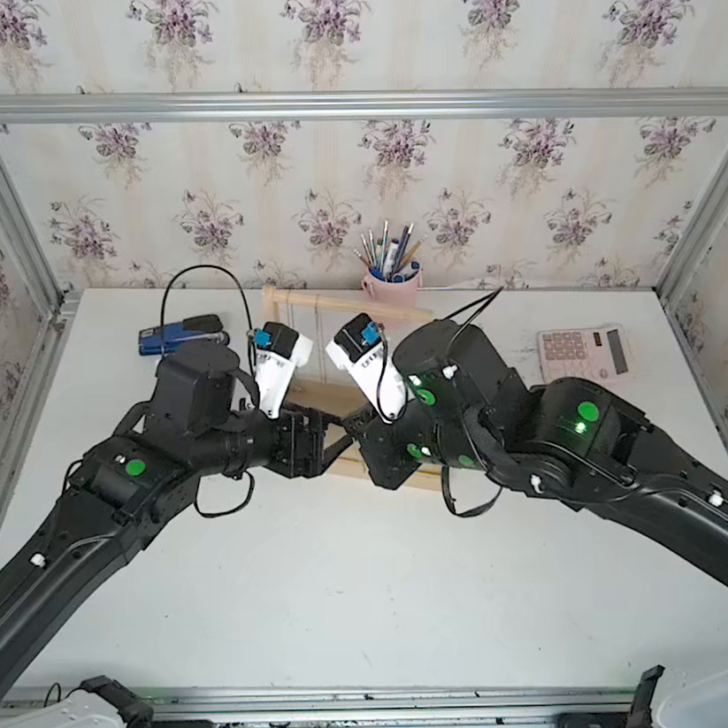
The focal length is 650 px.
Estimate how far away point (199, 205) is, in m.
1.127
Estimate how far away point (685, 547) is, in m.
0.435
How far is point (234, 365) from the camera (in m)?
0.562
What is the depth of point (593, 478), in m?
0.420
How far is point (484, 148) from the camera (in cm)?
106.6
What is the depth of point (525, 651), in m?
0.824
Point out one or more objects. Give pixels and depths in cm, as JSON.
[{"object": "pens in pink cup", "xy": [390, 259], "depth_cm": 113.7}]
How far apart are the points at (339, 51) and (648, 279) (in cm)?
74.8
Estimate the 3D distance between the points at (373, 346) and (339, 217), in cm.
65.2
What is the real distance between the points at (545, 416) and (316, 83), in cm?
71.3
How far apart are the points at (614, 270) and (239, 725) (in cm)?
100.7
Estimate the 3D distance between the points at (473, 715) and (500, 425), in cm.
50.5
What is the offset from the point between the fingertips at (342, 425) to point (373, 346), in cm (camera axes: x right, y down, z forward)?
2.7, -7.9, -10.9
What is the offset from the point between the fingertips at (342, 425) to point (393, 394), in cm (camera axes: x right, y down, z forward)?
4.1, -3.9, -13.0
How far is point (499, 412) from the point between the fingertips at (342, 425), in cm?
22.6
